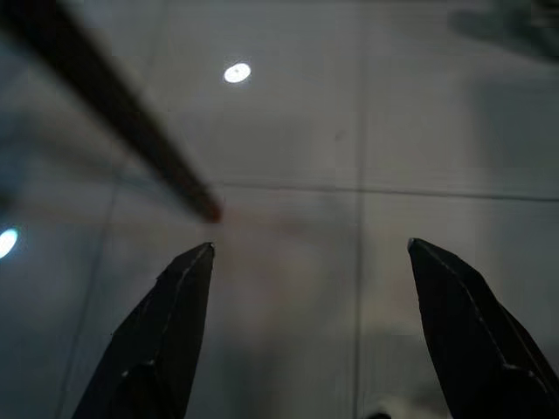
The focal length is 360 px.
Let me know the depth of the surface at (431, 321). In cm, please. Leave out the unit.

10.0

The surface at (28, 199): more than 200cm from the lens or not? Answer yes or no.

no

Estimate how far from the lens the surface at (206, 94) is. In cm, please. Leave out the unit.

85.0

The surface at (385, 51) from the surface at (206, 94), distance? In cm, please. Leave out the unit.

44.9

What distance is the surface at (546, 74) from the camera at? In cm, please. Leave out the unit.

84.0

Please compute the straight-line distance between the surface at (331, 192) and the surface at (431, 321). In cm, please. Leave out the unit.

67.4

